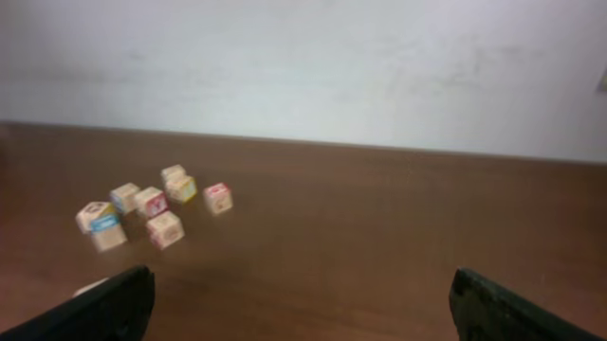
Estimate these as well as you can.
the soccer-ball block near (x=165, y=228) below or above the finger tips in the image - Above.
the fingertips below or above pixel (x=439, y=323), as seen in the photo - Above.
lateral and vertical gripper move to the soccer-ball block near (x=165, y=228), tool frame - 17 centimetres left, then 16 centimetres down.
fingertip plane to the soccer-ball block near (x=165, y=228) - 25 centimetres.
